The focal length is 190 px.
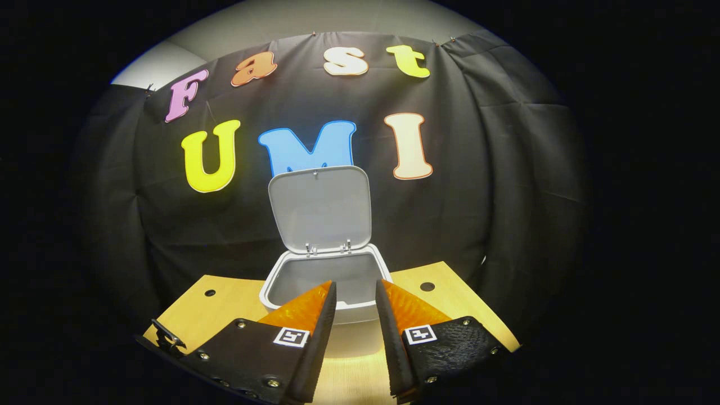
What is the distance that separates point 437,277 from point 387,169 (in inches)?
20.41

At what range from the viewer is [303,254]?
36.9 centimetres

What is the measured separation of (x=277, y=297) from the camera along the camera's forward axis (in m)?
0.27

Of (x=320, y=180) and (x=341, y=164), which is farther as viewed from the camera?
(x=341, y=164)

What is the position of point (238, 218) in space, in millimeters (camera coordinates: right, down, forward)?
(-451, 44, 598)

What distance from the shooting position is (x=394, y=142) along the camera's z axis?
61.2 centimetres

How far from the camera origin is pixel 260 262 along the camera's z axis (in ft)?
2.16

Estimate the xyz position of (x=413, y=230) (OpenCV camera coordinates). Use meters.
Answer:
(0.242, 0.104, 0.709)

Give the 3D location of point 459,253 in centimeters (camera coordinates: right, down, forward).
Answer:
(51.2, 25.1, 75.0)

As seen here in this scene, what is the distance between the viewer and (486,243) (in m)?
0.72

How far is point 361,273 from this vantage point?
0.38 metres

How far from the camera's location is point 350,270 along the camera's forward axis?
379 mm

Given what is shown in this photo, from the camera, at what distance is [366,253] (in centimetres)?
36.8

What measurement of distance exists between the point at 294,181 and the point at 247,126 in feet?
1.50

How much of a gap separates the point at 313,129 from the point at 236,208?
44.0 centimetres

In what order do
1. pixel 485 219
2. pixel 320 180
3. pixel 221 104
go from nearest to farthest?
pixel 320 180 → pixel 221 104 → pixel 485 219

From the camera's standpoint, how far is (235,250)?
2.063 ft

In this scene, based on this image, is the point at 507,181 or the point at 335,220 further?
the point at 507,181

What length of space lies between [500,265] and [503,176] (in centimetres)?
46.9

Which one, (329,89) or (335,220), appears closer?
(335,220)

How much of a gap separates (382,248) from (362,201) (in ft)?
1.40

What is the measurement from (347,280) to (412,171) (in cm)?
49.4

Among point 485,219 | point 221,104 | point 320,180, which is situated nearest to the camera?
point 320,180
